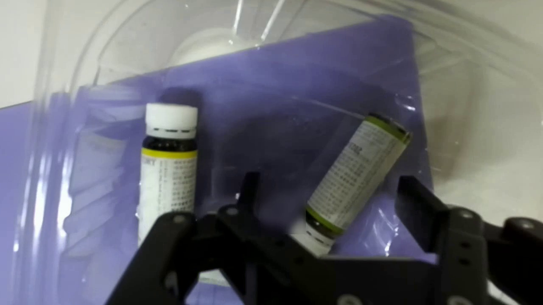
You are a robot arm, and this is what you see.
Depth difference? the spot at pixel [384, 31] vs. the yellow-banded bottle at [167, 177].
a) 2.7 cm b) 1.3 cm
a
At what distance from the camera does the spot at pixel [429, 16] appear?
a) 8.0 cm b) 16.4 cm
b
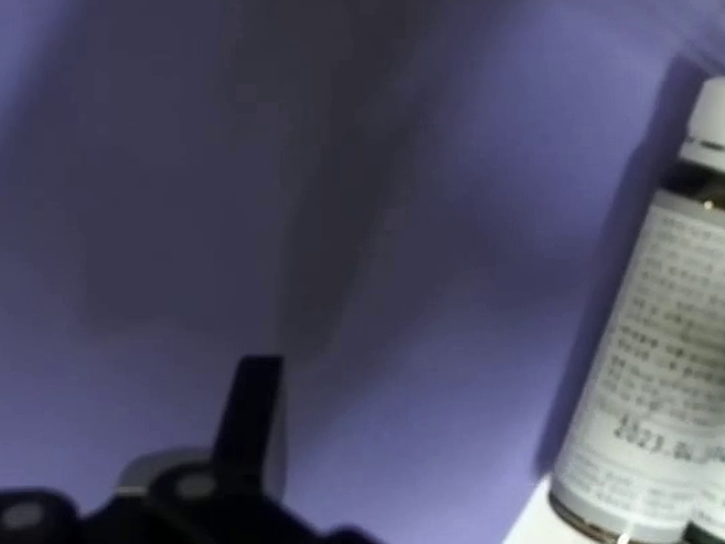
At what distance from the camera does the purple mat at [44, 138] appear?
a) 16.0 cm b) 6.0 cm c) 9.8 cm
a
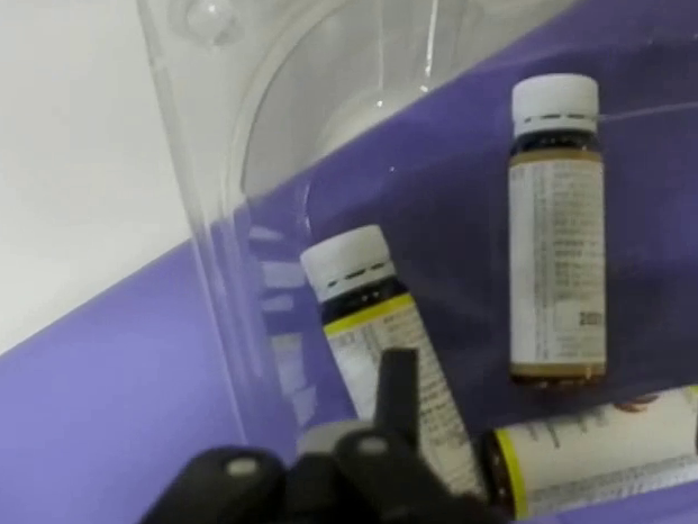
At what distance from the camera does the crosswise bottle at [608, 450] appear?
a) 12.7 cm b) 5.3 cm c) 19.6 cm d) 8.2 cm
c
